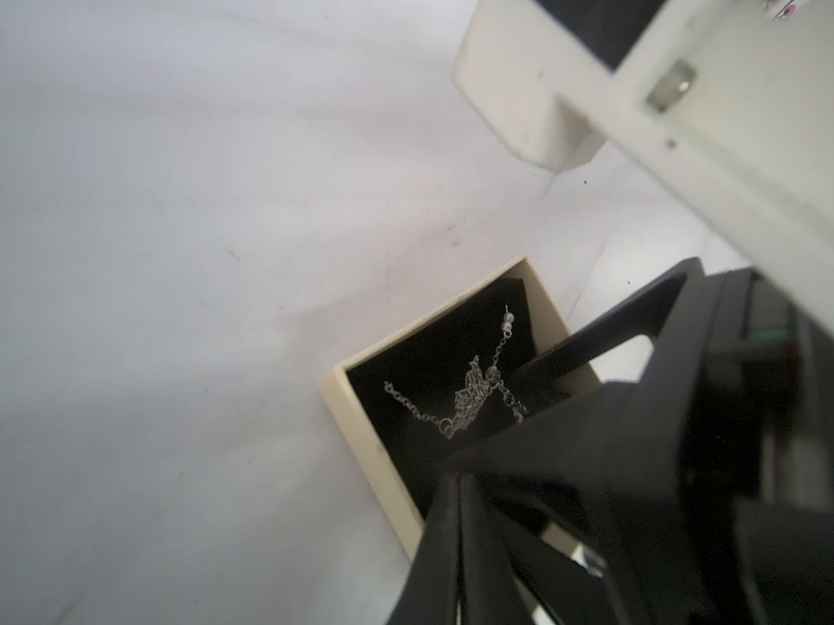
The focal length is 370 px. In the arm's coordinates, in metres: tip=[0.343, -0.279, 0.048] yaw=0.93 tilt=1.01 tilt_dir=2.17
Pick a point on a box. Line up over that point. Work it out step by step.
Box: at (396, 510)
Where the gripper would land: (462, 497)
Gap right in the image ≈ -0.008 m
Gap up in the image ≈ -0.004 m
Image right, in the arm's axes = (cos(yaw), sin(yaw)) = (cos(0.93), sin(0.93)) = (0.598, 0.802)
Image up, in the arm's axes = (-sin(yaw), cos(yaw)) = (-0.802, 0.598)
Move = gap right × image right + gap up × image up = -0.008 × (0.598, 0.802) + (-0.004) × (-0.802, 0.598) = (-0.002, -0.009) m
New position = tip + move = (0.343, -0.279) + (-0.002, -0.009) = (0.341, -0.288) m
Length of the move = √((-0.002)² + (-0.009)²) = 0.009 m
Lined up before moving (within 0.02 m)? 0.009 < 0.02, so yes
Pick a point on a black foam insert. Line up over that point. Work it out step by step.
Black foam insert: at (425, 368)
Where the gripper would land: (462, 497)
Gap right in the image ≈ -0.006 m
Gap up in the image ≈ 0.034 m
Image right, in the arm's axes = (cos(yaw), sin(yaw)) = (cos(0.93), sin(0.93)) = (0.598, 0.802)
Image up, in the arm's axes = (-sin(yaw), cos(yaw)) = (-0.802, 0.598)
Move = gap right × image right + gap up × image up = -0.006 × (0.598, 0.802) + 0.034 × (-0.802, 0.598) = (-0.031, 0.016) m
New position = tip + move = (0.343, -0.279) + (-0.031, 0.016) = (0.312, -0.263) m
Length of the move = √((-0.031)² + 0.016²) = 0.035 m
Lined up before moving (within 0.02 m)? 0.035 ≥ 0.02, so no
